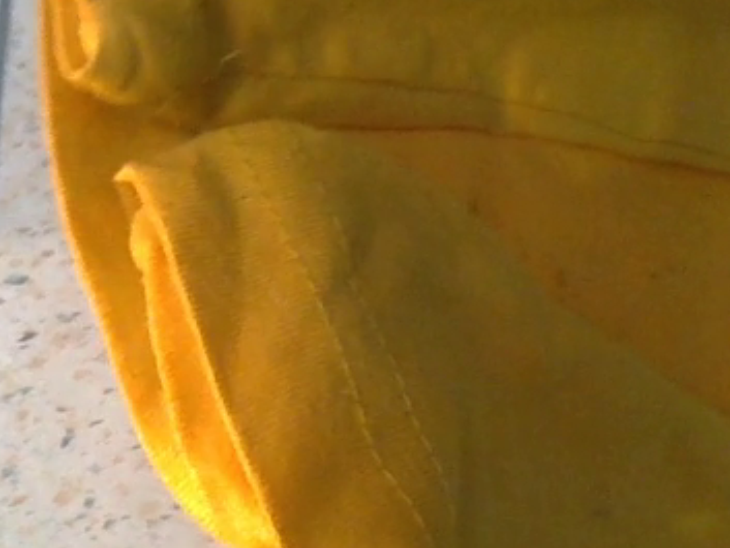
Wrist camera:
Depth estimate for the surface at 352,154, please.
Options: 30.1 cm | 11.7 cm | 18.8 cm | 7.3 cm
18.8 cm

camera to the surface at 561,1 distance pls
Options: 20.1 cm | 13.1 cm
20.1 cm

is the surface at 542,259 closer than 10 cm to the camera
Options: No | Yes
No

Distance between the surface at 542,259 and the surface at 116,507 please
Options: 12.4 cm | 5.7 cm | 59.7 cm | 27.2 cm
12.4 cm

Could you estimate how far the surface at 56,491 is from the camera?
Options: 19.8 cm | 11.0 cm
19.8 cm

Give the depth of the surface at 166,534 relative to the camera.
Options: 4.6 cm | 9.7 cm | 42.1 cm | 20.2 cm
20.2 cm

Find the distance between the surface at 116,507 and the camera.
Options: 20.0 cm | 12.3 cm
20.0 cm

